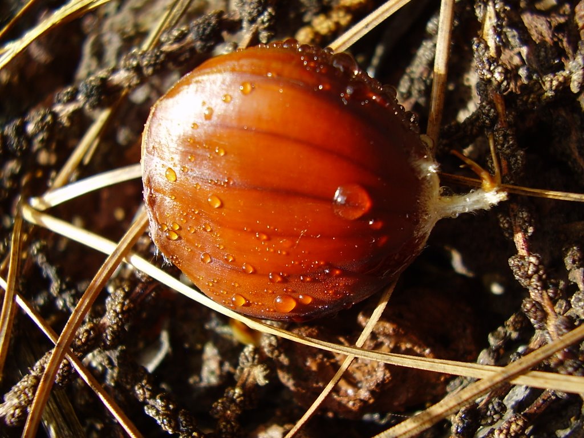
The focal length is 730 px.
(1) What would you say the width of the chestnut is? Tell me briefly.
Solution: The width across the chestnut works out to 0.026 m.
(2) Give me the range from the camera to the dew drop at x=351, y=201. Tell me briefly.
Solution: The camera is separated from the dew drop at x=351, y=201 by 0.065 m.
(3) Distance, the chestnut at x=288, y=180 to the dew drop at x=351, y=201? Tell me briefly.
Solution: distance from the chestnut at x=288, y=180 to the dew drop at x=351, y=201 is roughly 0.006 m
(4) The chestnut — depth? Tell me briefly.
Solution: The chestnut has a depth from the camera of 0.065 m.
